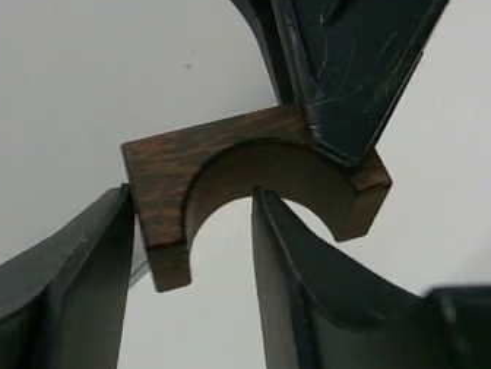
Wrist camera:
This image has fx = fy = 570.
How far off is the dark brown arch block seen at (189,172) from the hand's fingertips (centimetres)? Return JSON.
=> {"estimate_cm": 1.5}
